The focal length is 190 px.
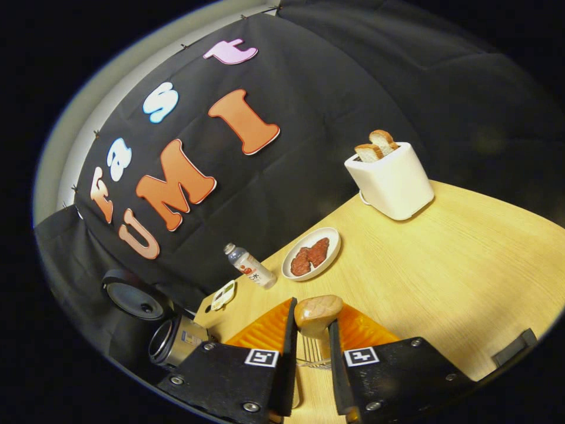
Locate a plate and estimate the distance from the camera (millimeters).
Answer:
[312, 253], 503 millimeters

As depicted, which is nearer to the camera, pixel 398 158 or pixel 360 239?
pixel 398 158

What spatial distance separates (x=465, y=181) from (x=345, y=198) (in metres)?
0.548

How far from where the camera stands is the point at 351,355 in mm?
58

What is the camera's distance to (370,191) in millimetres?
398

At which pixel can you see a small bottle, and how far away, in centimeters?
(251, 267), 52.0 centimeters

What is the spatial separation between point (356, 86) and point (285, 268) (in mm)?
828

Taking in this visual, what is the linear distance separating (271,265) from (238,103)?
72.0 cm

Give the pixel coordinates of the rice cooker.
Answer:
(167, 335)

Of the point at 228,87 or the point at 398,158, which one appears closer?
the point at 398,158

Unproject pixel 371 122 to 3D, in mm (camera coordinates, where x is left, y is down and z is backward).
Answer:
(-344, -416, -617)

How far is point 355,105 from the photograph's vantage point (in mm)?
597

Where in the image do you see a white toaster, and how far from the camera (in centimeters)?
[393, 183], 31.1 centimeters

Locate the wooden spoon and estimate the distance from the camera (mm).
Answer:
(318, 313), 102 mm

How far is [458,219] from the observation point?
23.1cm

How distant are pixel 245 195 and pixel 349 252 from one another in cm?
47.7

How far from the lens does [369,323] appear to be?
0.094 meters

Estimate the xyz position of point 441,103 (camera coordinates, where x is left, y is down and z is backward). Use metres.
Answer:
(-0.516, -0.435, -0.354)

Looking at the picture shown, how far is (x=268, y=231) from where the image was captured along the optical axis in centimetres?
78.1

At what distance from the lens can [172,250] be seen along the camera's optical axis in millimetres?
819

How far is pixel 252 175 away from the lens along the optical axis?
707mm

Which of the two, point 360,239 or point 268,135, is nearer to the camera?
point 360,239
